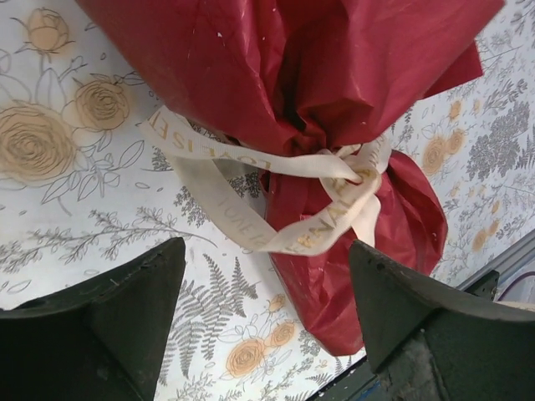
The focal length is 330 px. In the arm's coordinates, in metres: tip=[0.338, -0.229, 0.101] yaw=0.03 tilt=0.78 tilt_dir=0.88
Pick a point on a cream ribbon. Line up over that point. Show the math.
Cream ribbon: at (349, 177)
Where the gripper would land: (192, 196)
Offset right in the image ≈ 0.046 m
Offset up in the image ≈ 0.028 m
Image right, in the arm's axes = (cos(yaw), sin(yaw)) = (cos(0.03), sin(0.03)) = (1.000, 0.030)
Image up, in the arm's axes = (-sin(yaw), cos(yaw)) = (-0.030, 1.000)
Move = offset right · image right + offset up · image up = 0.046 · (1.000, 0.030) + 0.028 · (-0.030, 1.000) = (0.045, 0.029) m
New position = tip + move = (0.338, -0.229) + (0.045, 0.029) = (0.383, -0.200) m
Length of the move = √(0.045² + 0.029²) = 0.054 m
Lined up before the move (within 0.02 m)? 0.054 ≥ 0.02, so no
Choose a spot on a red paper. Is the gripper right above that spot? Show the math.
Red paper: at (288, 77)
Where the gripper would land: (192, 196)
Offset right in the image ≈ 0.008 m
Offset up in the image ≈ 0.073 m
Image right, in the arm's axes = (cos(yaw), sin(yaw)) = (cos(0.03), sin(0.03)) = (1.000, 0.030)
Image up, in the arm's axes = (-sin(yaw), cos(yaw)) = (-0.030, 1.000)
Move = offset right · image right + offset up · image up = 0.008 · (1.000, 0.030) + 0.073 · (-0.030, 1.000) = (0.006, 0.073) m
New position = tip + move = (0.338, -0.229) + (0.006, 0.073) = (0.344, -0.156) m
Length of the move = √(0.006² + 0.073²) = 0.073 m
Lined up (within 0.02 m)? 0.073 ≥ 0.02, so no
